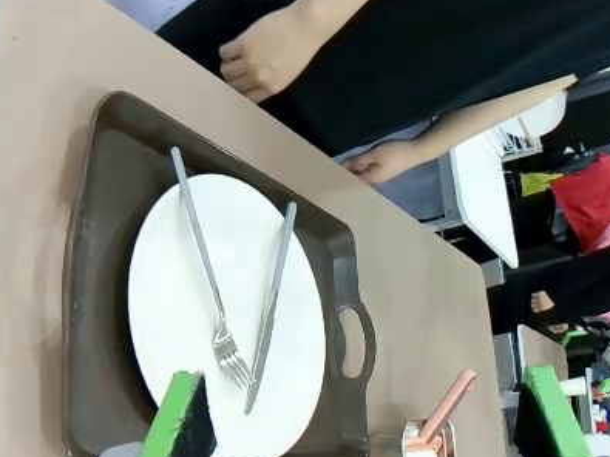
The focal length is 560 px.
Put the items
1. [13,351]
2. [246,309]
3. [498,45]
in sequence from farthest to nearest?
[498,45]
[246,309]
[13,351]

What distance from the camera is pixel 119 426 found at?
1.226 ft

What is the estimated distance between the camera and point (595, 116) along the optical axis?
3.69m

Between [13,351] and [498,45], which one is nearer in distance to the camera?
[13,351]

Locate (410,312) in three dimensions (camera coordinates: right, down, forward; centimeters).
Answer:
(16.1, 13.0, 84.8)

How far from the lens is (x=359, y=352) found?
2.265ft

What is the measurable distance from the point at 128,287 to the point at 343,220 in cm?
39.6

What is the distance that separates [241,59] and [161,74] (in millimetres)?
105

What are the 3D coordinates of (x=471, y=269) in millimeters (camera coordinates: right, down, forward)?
(366, 91, 1194)

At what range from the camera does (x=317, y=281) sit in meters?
0.64

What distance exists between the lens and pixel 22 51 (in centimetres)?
37.1

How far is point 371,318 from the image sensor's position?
2.258ft

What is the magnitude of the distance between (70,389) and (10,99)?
0.673ft

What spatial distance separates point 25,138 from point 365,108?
0.47 metres

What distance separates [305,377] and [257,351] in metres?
0.07

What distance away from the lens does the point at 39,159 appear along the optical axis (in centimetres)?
37.2

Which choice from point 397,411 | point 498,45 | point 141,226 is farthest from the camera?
point 397,411

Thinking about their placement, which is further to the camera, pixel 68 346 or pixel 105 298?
pixel 105 298

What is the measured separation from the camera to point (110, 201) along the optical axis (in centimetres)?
41.7

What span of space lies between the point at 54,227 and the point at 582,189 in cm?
271.8

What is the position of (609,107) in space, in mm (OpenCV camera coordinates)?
(2230, -906, 3645)

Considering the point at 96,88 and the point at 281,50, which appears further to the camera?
the point at 281,50

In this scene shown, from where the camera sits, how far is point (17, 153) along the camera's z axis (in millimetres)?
356
